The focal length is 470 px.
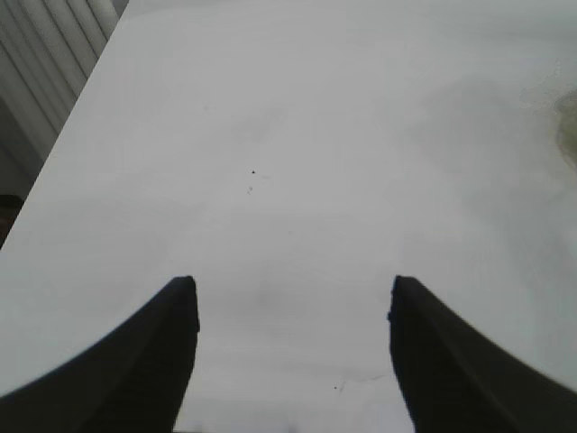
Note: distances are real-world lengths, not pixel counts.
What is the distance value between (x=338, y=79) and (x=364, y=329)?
277mm

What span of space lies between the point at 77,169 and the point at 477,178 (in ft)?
1.20

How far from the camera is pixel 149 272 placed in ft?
1.21

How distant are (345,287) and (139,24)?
1.364 feet

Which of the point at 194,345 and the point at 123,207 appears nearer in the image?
the point at 194,345

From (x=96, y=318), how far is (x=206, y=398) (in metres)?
0.10

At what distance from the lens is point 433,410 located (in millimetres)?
93

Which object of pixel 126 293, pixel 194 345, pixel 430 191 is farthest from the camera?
pixel 430 191

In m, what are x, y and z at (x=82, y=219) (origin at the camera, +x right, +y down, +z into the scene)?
(-0.181, 0.013, 0.400)

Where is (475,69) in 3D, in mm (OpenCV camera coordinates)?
(197, -146, 508)

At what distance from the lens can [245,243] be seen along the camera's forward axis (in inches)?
15.13

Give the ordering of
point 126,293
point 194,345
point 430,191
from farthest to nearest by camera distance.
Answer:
point 430,191, point 126,293, point 194,345

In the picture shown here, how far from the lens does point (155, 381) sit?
9.1 centimetres

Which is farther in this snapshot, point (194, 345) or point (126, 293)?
point (126, 293)

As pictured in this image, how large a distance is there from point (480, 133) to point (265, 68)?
23.5cm

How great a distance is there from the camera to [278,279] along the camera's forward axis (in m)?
0.36

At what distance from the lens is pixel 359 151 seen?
442 mm

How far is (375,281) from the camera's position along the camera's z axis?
362mm

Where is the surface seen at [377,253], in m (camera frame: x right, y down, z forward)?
(0.067, 0.040, 0.377)

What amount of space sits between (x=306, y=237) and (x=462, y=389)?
310 mm

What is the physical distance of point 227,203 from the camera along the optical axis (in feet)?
1.34

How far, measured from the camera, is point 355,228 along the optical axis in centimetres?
39.1

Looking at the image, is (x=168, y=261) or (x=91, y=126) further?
(x=91, y=126)
